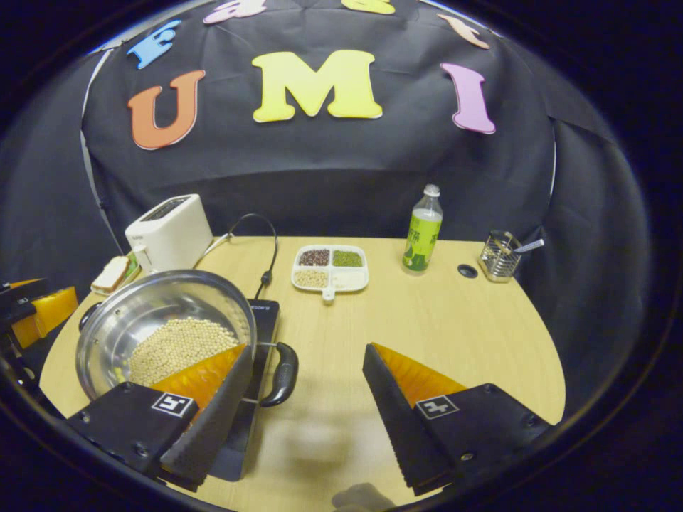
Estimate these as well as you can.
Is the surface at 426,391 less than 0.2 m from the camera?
yes

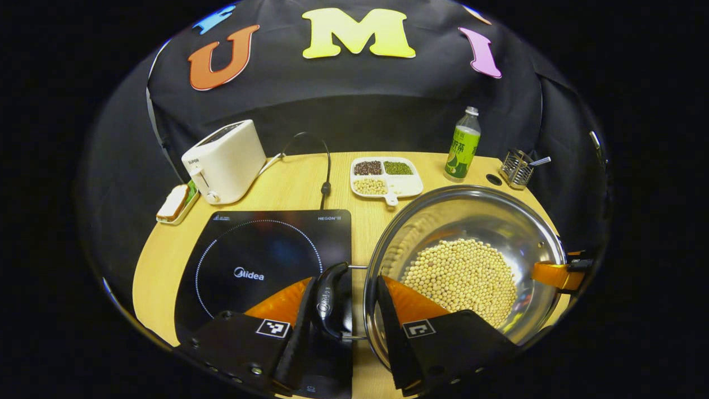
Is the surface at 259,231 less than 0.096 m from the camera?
no

